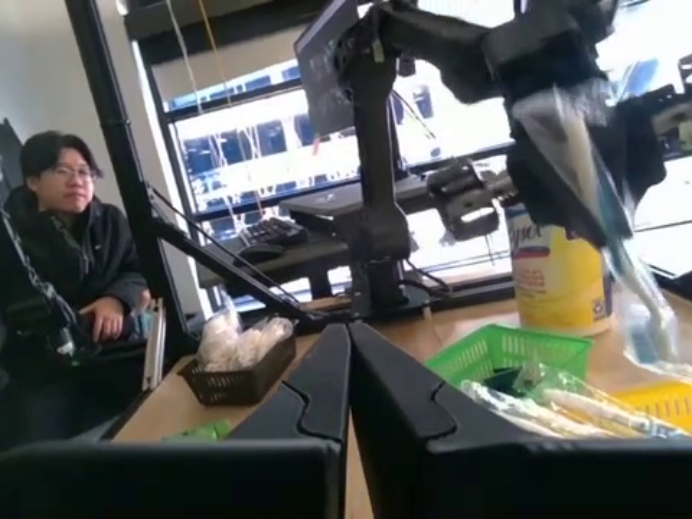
Input: Can you estimate how far the seated person @ [77, 253] is from the spot at [105, 257], in m?
Output: 0.12m.
Input: Would you say the seated person @ [77, 253] or the spot at [676, 231] is farther from the camera?
Output: The spot at [676, 231].
Input: How far away does the spot at [376, 407] sit from the point where this was shot, in m?
Output: 0.08m.
Input: I'd like the distance from the camera to the spot at [587, 82]. Give it in m.
Output: 0.28m.
Input: Does the spot at [627, 237] or the spot at [219, 152] sit farther from the camera?
Output: The spot at [219, 152].
Input: For this image, determine the depth of the spot at [257, 178]. Give it in m.
Output: 3.44m.
Input: What distance is the spot at [105, 257] from the camera at, in m?
Output: 1.45m.
